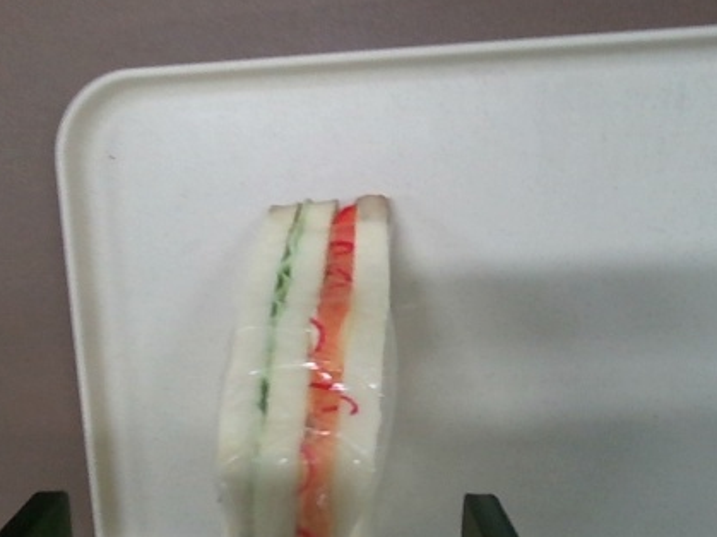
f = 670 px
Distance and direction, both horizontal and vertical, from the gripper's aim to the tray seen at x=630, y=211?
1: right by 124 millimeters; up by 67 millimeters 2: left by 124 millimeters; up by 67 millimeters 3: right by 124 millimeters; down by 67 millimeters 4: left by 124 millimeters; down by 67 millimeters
1
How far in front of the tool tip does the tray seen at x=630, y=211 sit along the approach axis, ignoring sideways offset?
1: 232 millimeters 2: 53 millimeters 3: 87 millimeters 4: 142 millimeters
3
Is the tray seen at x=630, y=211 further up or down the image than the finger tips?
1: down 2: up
2
